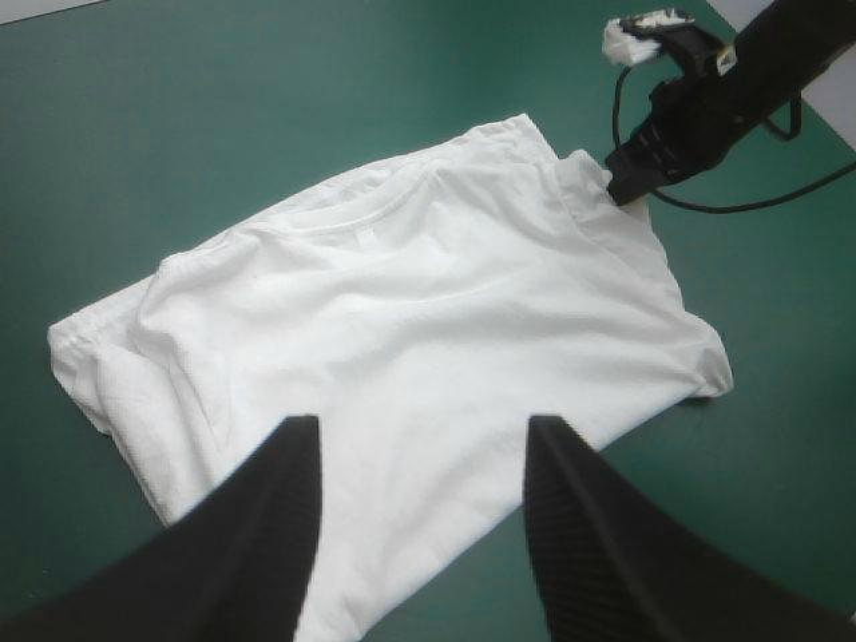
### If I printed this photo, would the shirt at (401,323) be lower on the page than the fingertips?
no

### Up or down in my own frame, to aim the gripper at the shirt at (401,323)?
down

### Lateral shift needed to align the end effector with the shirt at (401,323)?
1.4 cm to the left

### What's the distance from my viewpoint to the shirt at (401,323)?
50.2 cm

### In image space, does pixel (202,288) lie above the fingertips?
yes

